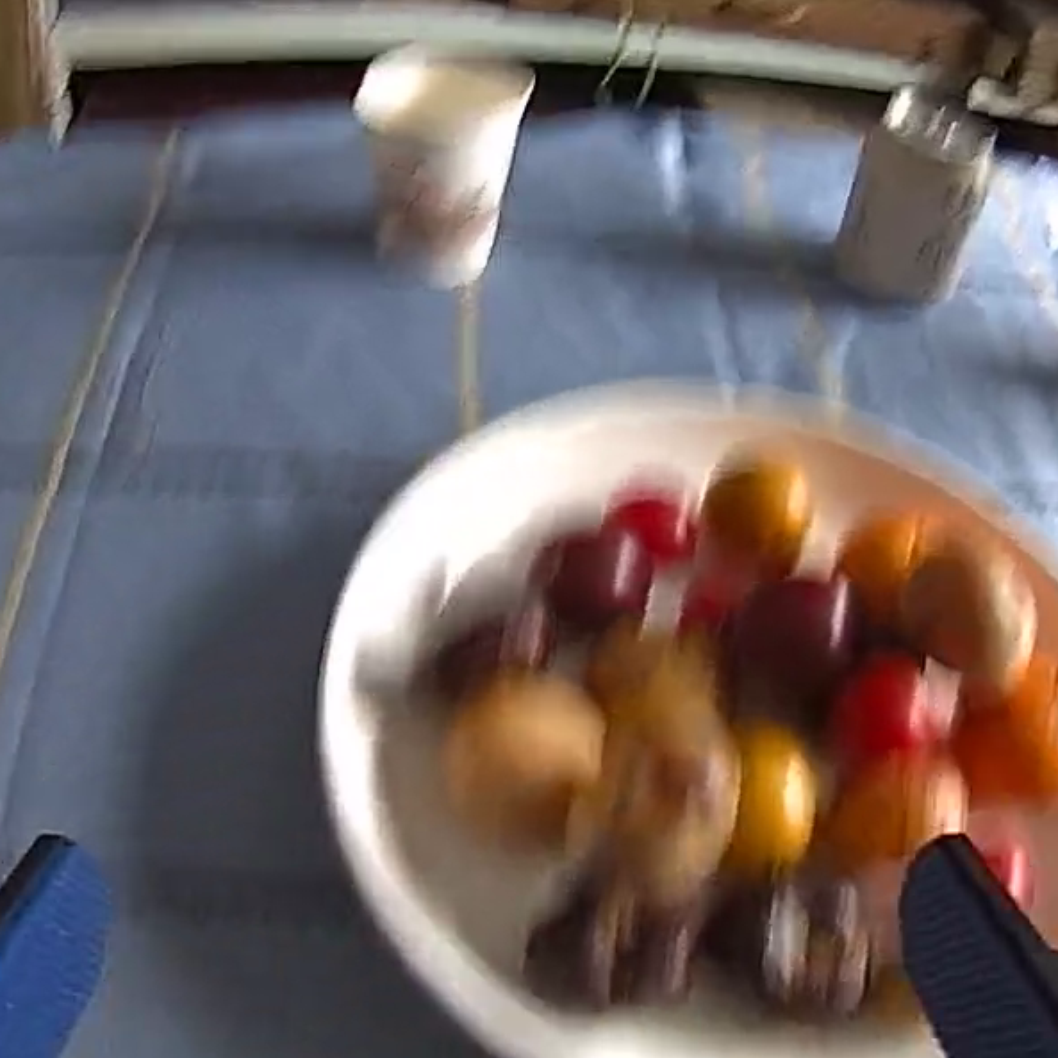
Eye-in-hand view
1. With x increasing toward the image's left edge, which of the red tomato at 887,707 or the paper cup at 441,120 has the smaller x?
the red tomato
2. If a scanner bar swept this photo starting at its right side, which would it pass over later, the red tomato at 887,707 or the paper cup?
the paper cup
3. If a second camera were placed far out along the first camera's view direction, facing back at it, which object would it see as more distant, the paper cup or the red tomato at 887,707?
the red tomato
